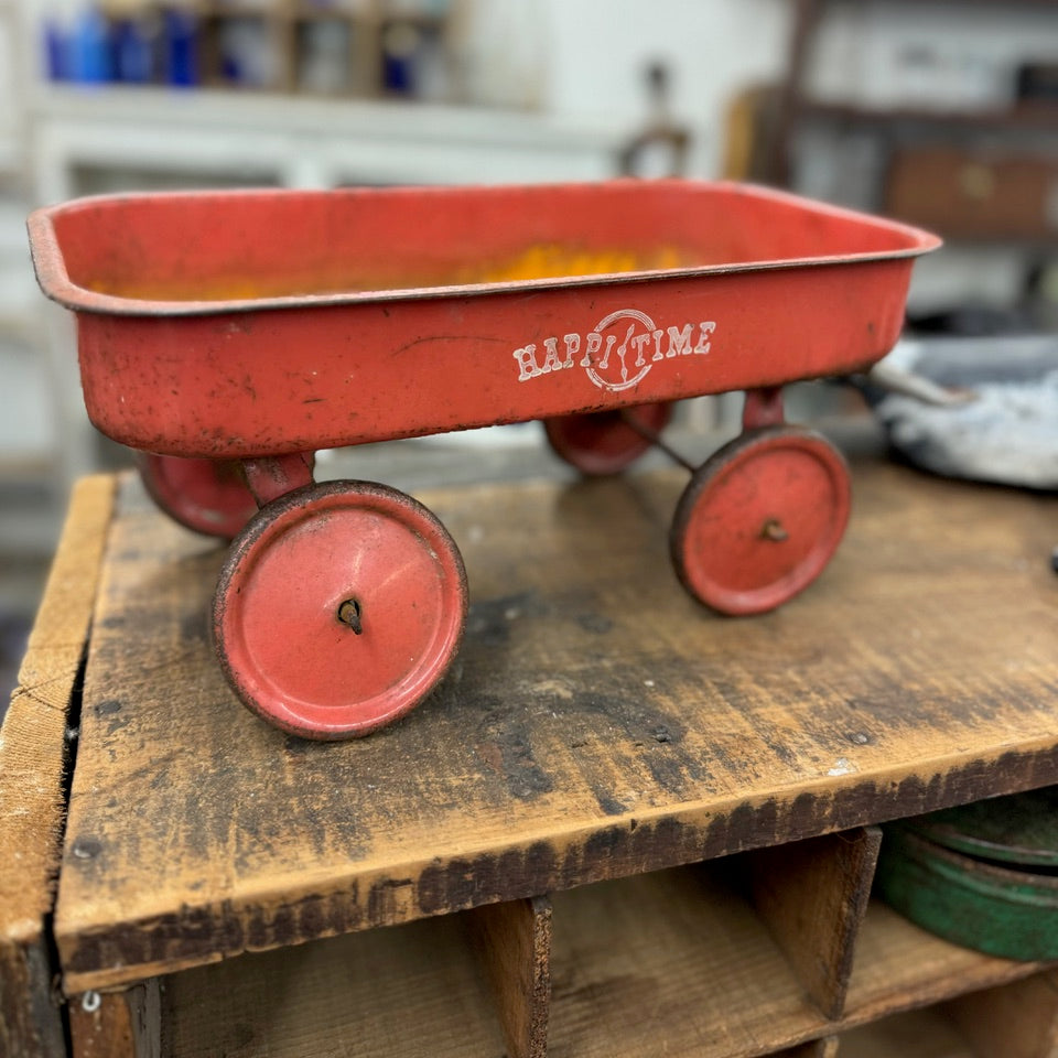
How broad is the wagon wheel seen at column 338, row 610 in inches? -> Looks like 3.3 inches.
how long is the rolled metal lip
Use inches. -> It's about 11.5 inches long.
What's the range from the camera to the wagon wheel seen at column 338, row 610 in inches? -> I'd say 21.2 inches.
The red metal wagon seen at column 459, row 353 less wide than 2.7 inches? -> No.
